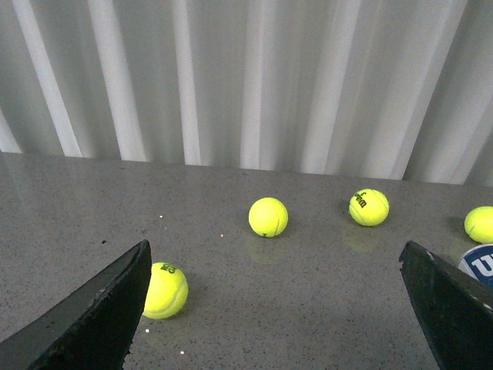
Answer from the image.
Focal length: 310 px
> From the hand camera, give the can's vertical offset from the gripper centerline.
18.9 cm down
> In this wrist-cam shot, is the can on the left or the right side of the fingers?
right
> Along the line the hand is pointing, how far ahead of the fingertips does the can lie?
19.6 cm
